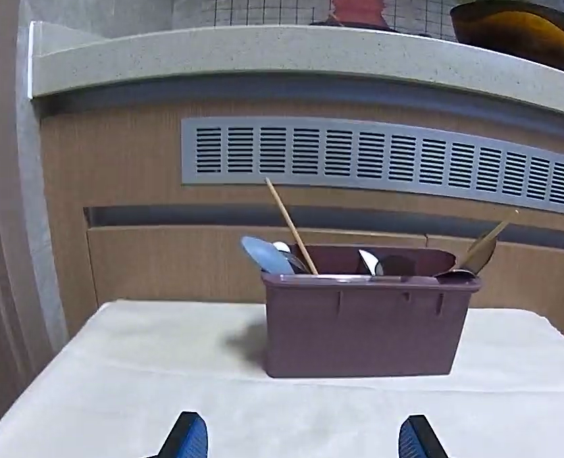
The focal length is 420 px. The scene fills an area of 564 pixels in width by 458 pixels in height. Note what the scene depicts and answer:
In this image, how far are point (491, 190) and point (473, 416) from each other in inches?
11.33

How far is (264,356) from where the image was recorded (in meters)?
0.396

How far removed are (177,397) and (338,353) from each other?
14.7 cm

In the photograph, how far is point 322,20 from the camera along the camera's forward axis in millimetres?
947

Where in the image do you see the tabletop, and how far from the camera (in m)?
(138,394), 0.326 m

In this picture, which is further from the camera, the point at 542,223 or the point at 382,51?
the point at 542,223

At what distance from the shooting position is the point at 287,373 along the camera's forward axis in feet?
1.181

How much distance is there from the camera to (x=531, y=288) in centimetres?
50.1

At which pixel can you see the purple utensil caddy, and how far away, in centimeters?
(367,330), 34.5 centimeters

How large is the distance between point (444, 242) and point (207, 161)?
0.307m

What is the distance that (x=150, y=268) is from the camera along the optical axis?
20.68 inches

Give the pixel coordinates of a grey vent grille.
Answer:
(401, 168)

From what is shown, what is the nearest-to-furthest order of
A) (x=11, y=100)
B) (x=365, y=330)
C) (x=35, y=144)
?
(x=365, y=330)
(x=11, y=100)
(x=35, y=144)

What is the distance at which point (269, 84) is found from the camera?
46.1 cm

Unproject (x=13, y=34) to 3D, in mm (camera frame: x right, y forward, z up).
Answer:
(-310, 377, 246)

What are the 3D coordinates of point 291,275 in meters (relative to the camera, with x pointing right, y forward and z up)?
(0.007, 0.326, -0.037)

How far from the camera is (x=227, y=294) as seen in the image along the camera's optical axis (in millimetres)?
527

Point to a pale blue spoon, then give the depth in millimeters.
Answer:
(264, 254), 340 millimeters

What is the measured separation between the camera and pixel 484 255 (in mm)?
332

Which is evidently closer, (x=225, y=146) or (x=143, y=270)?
(x=225, y=146)

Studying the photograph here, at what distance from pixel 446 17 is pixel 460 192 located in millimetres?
704
